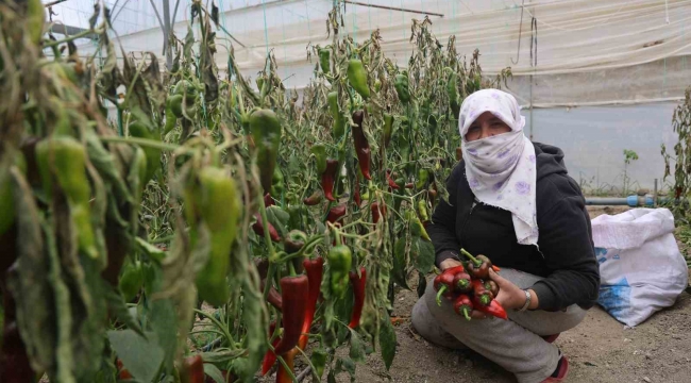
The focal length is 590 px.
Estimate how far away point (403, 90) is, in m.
2.15
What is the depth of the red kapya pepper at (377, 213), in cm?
178.6
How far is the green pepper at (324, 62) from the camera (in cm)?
193.3
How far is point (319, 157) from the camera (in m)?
1.72
